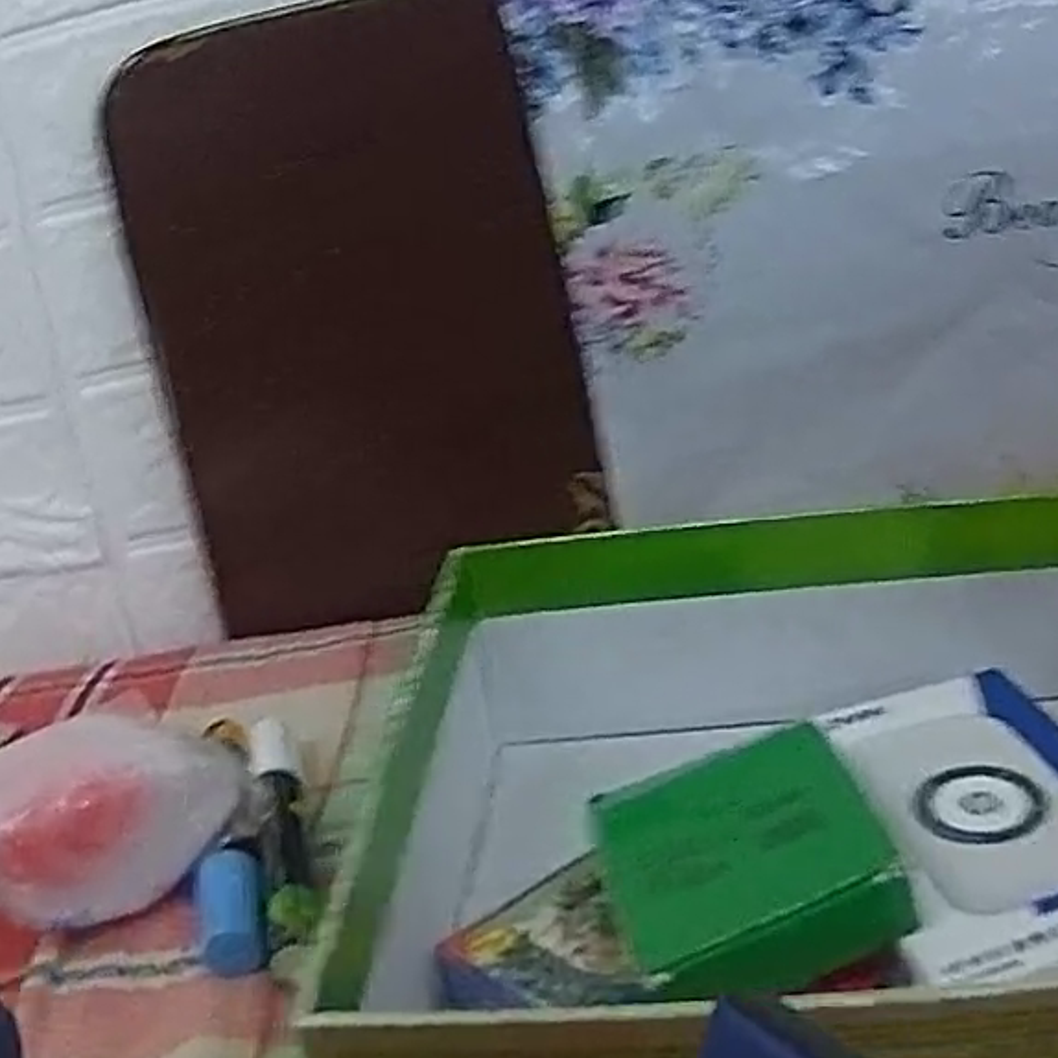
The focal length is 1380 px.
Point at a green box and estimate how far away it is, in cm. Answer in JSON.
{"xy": [758, 872], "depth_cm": 27.6}
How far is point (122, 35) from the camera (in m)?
0.50
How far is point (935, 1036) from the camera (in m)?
0.21
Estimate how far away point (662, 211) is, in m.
0.49
